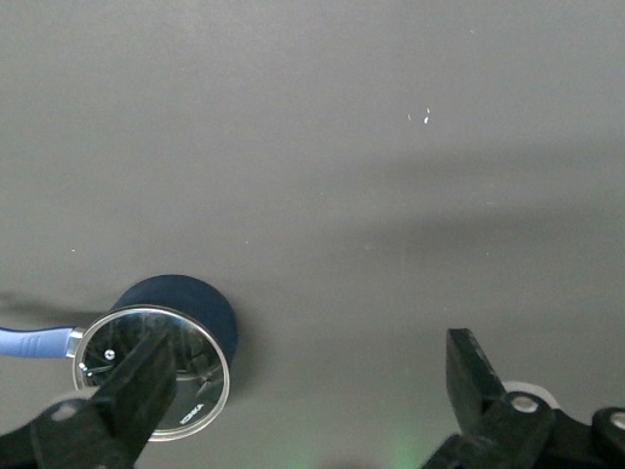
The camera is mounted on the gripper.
Operator: how far sideways is the dark blue pot at <185, 299> from the tool tip
Robot: About 16.8 centimetres left.
Operator: how far till the fingertips are even with the dark blue pot at <185, 299>
Robot: Roughly 36.3 centimetres.
